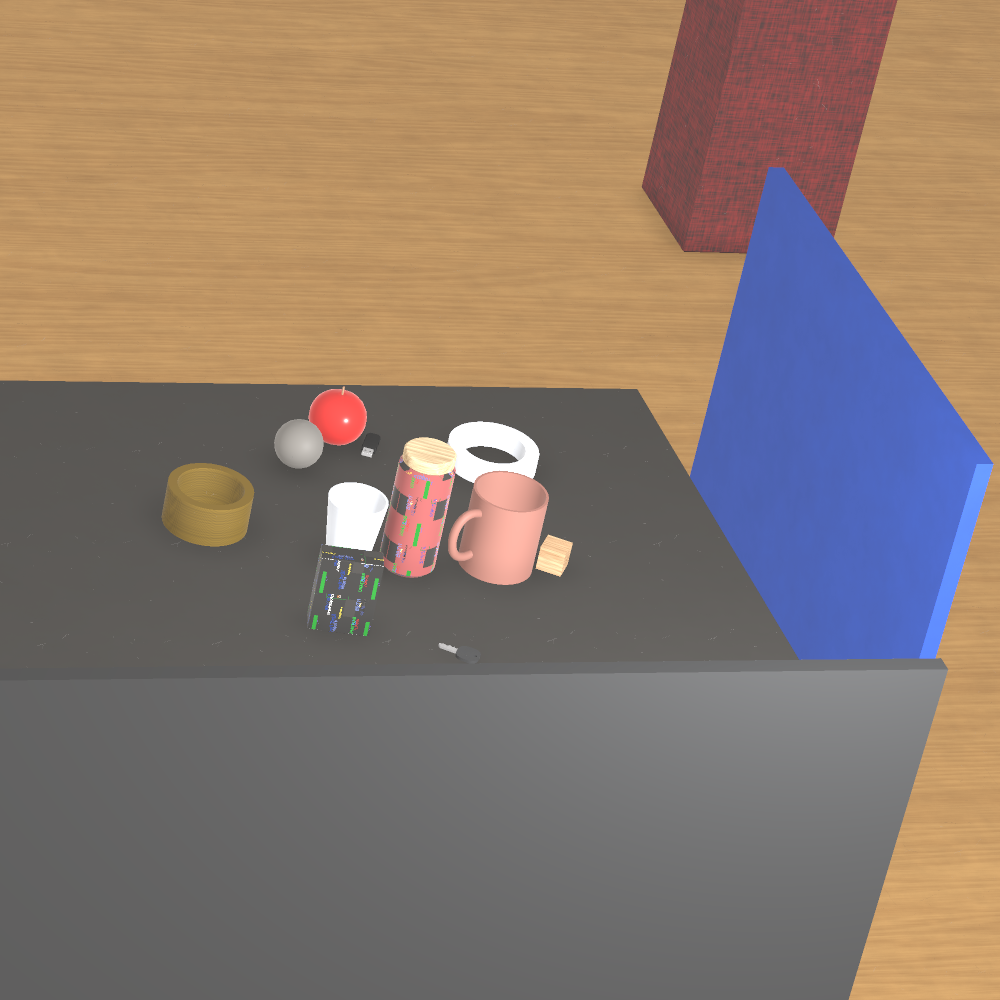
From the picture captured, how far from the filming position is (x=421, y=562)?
15.233 feet

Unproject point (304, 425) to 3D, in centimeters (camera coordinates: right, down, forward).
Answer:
(-22.4, -8.5, 478.3)

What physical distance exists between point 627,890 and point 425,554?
483 millimetres

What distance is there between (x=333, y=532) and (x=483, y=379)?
2.232m

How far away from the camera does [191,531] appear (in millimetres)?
4624

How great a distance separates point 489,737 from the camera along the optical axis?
421.5 centimetres

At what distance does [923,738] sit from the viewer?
4.390 m

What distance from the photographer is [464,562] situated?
4.690m

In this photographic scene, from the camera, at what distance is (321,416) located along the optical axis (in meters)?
4.835

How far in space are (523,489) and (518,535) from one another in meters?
0.078

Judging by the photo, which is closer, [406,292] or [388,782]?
[388,782]

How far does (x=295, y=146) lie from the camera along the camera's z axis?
24.334 ft

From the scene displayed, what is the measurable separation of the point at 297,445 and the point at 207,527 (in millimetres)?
202

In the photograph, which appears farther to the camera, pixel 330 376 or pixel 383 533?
pixel 330 376

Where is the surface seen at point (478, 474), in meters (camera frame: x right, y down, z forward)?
(-0.025, -0.030, 4.852)

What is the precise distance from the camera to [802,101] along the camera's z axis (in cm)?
725.4

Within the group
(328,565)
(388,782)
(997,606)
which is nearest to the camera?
(388,782)

